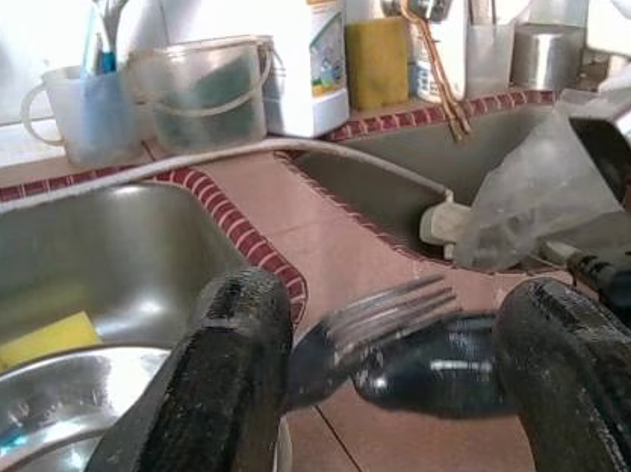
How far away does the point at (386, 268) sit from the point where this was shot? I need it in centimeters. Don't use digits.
Thirty-five centimetres.
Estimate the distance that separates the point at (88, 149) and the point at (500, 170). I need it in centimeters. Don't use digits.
Forty-two centimetres.
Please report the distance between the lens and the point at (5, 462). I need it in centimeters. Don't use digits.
Twenty-four centimetres.
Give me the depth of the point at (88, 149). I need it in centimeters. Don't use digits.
Fifty-five centimetres.
